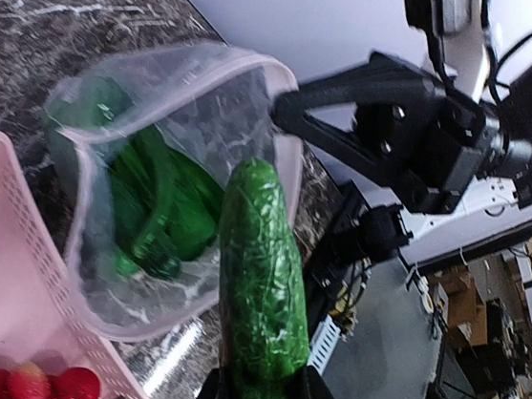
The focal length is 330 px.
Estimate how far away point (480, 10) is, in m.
0.115
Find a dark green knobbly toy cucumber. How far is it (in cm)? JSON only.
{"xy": [266, 339], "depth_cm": 7.8}
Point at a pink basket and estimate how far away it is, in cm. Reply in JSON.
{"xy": [17, 318], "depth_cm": 23.2}
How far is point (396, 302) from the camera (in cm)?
67.4
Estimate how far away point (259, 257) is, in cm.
7.6
